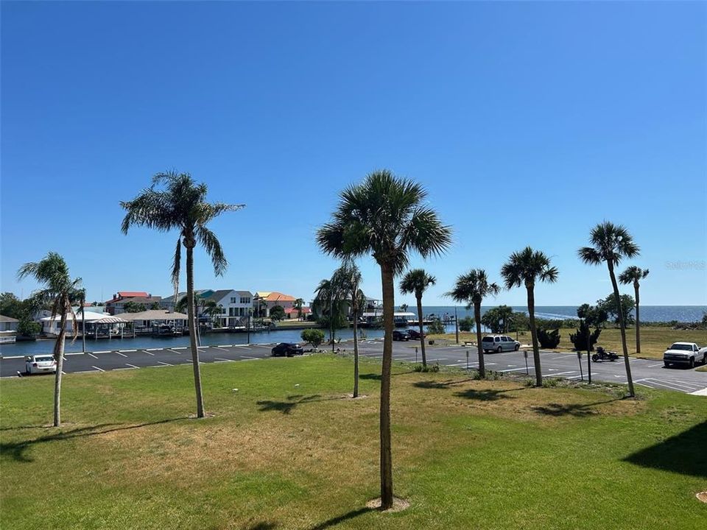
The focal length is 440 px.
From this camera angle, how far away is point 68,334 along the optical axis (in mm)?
72812

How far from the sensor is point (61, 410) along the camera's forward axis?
1769 cm

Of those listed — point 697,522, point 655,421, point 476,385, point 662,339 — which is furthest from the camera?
point 662,339

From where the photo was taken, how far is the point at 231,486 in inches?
370

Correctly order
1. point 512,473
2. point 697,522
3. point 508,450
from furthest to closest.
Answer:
point 508,450 > point 512,473 > point 697,522

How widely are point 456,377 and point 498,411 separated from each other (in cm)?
983

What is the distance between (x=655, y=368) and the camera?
31.0 meters

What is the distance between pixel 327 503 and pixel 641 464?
760 cm

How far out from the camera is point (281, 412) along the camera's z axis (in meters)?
16.9

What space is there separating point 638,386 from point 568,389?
3.82 meters

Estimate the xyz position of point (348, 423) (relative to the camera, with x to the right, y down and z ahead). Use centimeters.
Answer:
(-16, 539, 1509)

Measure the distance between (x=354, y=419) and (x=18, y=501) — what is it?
9558 millimetres

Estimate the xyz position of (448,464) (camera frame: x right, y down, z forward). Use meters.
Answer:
(2.27, 4.77, 10.64)

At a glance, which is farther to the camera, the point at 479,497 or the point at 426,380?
the point at 426,380

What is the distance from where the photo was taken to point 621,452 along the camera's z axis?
1154 centimetres

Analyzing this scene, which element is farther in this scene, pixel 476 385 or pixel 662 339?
pixel 662 339

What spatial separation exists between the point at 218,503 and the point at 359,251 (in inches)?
220

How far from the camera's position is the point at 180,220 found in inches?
656

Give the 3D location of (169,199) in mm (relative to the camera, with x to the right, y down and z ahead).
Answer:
(-6805, -2431, 16391)

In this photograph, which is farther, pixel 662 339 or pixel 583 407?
pixel 662 339

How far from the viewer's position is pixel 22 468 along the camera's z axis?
10.9 m

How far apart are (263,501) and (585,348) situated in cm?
3900

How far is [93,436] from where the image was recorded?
13859 mm
